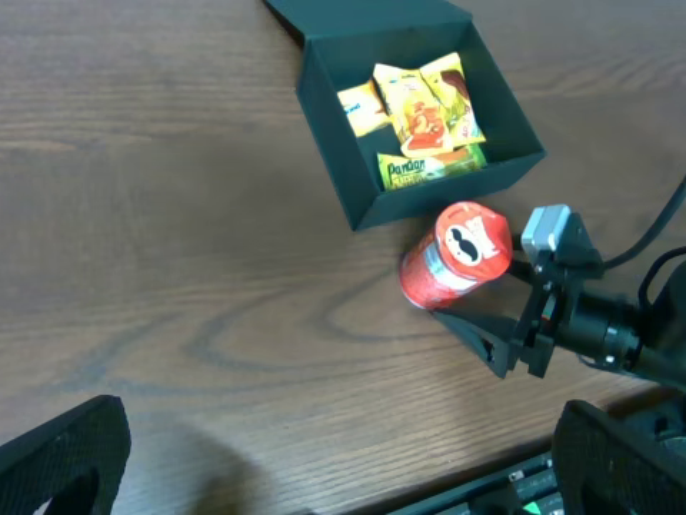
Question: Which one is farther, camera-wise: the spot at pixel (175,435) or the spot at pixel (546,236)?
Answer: spot at pixel (175,435)

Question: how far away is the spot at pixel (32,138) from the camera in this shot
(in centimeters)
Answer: 43.5

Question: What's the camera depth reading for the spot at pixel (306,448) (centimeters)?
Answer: 39.6

